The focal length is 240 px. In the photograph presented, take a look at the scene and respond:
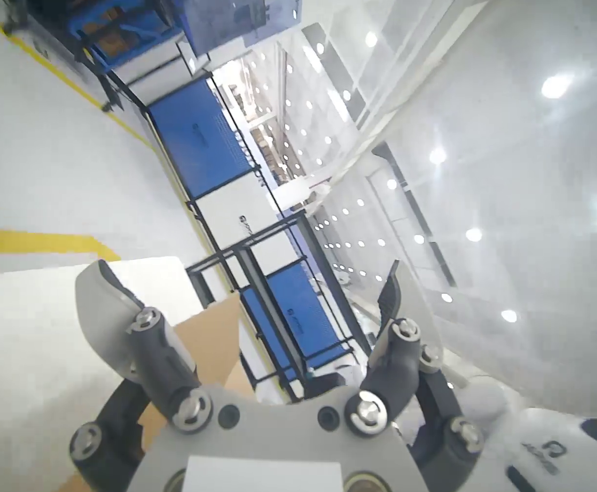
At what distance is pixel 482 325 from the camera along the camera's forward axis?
18.938ft

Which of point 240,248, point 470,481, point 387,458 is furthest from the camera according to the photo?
point 240,248

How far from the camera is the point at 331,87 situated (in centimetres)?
559.1

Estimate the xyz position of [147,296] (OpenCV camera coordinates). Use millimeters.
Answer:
(-334, 110, 484)

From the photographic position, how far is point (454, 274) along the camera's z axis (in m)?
6.082

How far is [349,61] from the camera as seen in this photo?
5.059 m

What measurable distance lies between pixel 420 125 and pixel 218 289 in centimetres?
540.1

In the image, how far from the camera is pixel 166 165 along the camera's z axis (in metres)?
3.082

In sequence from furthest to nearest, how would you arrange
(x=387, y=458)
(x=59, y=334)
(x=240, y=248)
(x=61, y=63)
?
1. (x=61, y=63)
2. (x=240, y=248)
3. (x=59, y=334)
4. (x=387, y=458)

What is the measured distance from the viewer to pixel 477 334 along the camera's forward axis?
598.3 centimetres

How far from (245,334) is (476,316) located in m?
5.906

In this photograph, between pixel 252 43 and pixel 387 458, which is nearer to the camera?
pixel 387 458

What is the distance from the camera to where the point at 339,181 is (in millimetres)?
7117

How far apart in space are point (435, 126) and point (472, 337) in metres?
5.199

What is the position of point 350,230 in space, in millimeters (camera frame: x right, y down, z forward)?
(1547, -457, 7165)

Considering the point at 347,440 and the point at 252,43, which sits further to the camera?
the point at 252,43

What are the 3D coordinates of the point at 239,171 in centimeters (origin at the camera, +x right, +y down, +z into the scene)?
(-81.3, -102.2, 317.5)

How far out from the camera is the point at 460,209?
210.62 inches

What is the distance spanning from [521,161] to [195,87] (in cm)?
553.6

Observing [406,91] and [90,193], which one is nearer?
[90,193]

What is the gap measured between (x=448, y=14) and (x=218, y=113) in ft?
13.371

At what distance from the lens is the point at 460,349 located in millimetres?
6041

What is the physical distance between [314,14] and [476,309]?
6.842 m
